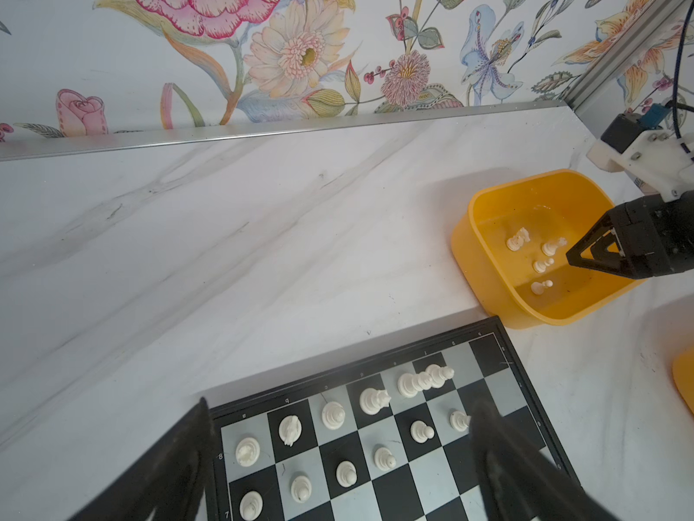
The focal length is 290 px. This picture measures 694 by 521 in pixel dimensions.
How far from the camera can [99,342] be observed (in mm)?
257

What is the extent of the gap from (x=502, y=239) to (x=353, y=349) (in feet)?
0.866

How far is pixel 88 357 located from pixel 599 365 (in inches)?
21.69

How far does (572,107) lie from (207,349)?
86.5cm

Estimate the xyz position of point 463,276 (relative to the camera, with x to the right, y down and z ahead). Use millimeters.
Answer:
(149, 19, 380)

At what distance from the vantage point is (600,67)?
0.614 meters

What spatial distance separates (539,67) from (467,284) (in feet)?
1.626

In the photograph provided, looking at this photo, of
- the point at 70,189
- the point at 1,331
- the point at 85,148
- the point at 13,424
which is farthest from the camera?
the point at 85,148

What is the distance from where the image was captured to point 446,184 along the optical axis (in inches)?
17.44

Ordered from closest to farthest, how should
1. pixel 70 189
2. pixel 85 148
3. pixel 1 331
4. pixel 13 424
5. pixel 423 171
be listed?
pixel 13 424, pixel 1 331, pixel 70 189, pixel 85 148, pixel 423 171

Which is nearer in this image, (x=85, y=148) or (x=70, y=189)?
(x=70, y=189)

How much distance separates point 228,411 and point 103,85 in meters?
0.361

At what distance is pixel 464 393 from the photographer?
294 mm

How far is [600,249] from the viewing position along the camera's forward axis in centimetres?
33.7

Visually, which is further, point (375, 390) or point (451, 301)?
point (451, 301)

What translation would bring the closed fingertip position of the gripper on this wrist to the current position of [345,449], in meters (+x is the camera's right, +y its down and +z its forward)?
(0.001, 0.099, 0.154)

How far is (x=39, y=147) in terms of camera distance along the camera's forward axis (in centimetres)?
33.0

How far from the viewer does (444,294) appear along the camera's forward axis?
36.1cm

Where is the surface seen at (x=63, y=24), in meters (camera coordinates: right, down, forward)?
(-0.273, -0.211, 0.270)

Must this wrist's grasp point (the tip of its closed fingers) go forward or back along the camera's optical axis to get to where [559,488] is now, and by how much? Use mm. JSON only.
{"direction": "back", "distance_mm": 32}

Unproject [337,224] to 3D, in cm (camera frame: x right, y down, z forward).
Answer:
(-1.2, -4.3, 36.8)

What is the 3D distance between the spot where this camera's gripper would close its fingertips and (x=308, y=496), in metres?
0.179

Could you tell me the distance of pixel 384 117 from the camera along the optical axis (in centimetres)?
49.2

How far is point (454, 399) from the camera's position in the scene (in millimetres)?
289

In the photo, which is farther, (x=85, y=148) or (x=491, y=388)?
(x=85, y=148)

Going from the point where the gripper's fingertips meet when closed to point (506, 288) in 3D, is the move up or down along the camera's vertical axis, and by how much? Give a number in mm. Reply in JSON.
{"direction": "up", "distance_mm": 21}

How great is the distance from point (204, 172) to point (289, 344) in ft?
0.727
